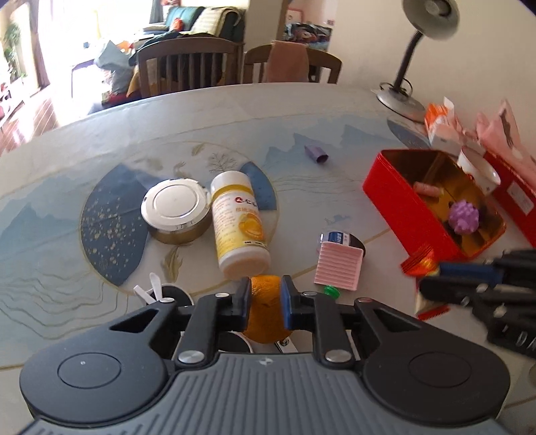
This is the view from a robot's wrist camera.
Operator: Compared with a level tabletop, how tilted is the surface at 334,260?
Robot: roughly 26°
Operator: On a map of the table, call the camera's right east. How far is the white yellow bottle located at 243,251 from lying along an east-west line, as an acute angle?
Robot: roughly 77°
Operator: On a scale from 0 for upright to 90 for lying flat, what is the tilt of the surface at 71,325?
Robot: roughly 90°
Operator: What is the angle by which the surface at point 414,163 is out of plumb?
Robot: roughly 1°
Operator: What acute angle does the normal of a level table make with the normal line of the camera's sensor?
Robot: roughly 41°
